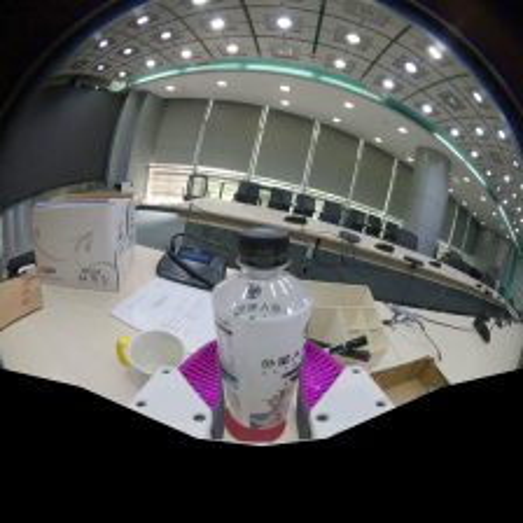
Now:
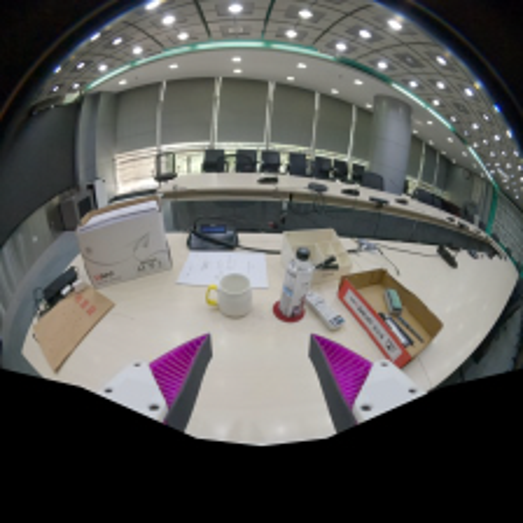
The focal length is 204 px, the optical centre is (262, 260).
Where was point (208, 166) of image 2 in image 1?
[240, 198]
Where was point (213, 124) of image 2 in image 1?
[253, 156]
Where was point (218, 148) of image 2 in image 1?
[253, 181]
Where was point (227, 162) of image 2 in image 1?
[260, 198]
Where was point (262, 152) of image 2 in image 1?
[298, 195]
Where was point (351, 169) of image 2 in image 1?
[384, 227]
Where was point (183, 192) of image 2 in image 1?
[198, 213]
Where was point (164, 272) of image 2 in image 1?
[108, 292]
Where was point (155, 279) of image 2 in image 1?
[93, 297]
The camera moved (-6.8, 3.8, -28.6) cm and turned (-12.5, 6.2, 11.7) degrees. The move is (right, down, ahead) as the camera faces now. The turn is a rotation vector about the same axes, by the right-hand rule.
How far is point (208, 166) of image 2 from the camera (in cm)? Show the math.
In image 1: (240, 198)
Lens distortion: too large to triangulate
Estimated depth ≈ 428.4 cm
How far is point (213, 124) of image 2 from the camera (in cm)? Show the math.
In image 1: (253, 156)
Lens distortion: too large to triangulate
Estimated depth ≈ 396.6 cm
